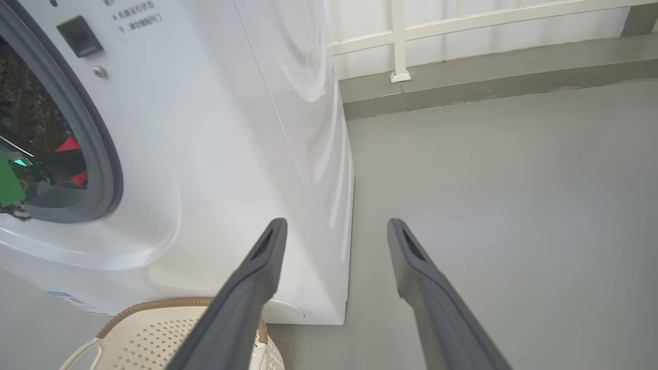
Find the distance between the blue sticker seen at x=64, y=297 and the camera. Answer in centimetres. Roughly is fine. Digits only.
=> 50
Along the viewing direction, how far away is the washing machine seen at x=216, y=153, in centimetres? Roughly is fine. Digits only.
=> 19
Give the depth of the spot at pixel x=586, y=330 relative to the camera. Answer in centimetres. Roughly is fine. Digits only.
=> 36
I want to know how far the spot at pixel x=379, y=333 is from the camera. Answer in centimetres. Roughly is fine. Digits only.
=> 44
So how far is the blue sticker seen at x=64, y=297 from the spot at pixel x=352, y=22, in centimetres? Roughly is fine. Digits only.
=> 121
Distance of the spot at pixel x=360, y=145 from the lens, in centimetres? Roughly is fine. Digits only.
=> 87
